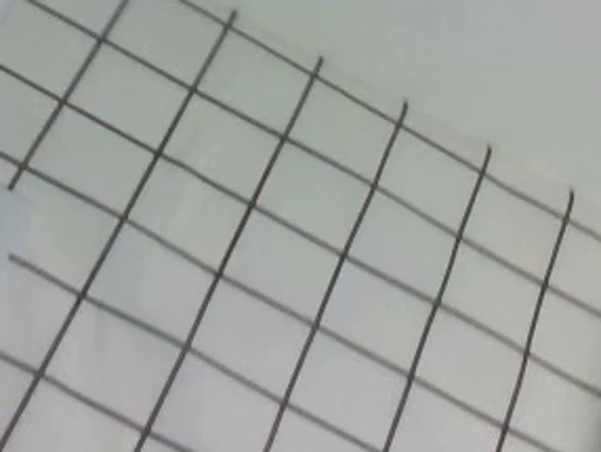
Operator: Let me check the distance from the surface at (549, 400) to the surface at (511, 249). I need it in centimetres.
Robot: Straight line: 7.4 centimeters.
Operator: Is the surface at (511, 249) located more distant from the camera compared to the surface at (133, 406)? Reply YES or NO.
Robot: YES.
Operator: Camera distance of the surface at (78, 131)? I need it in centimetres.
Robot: That's 54.6 centimeters.
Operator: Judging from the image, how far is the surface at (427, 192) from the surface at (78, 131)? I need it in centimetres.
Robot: 16.9 centimeters or so.
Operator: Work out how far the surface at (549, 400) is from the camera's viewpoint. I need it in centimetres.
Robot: 58.2 centimeters, roughly.
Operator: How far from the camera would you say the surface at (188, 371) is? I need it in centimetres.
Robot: Around 51.9 centimeters.
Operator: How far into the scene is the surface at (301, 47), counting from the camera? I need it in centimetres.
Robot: Its depth is about 61.0 centimeters.
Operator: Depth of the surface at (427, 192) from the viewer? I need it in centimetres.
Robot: 60.5 centimeters.
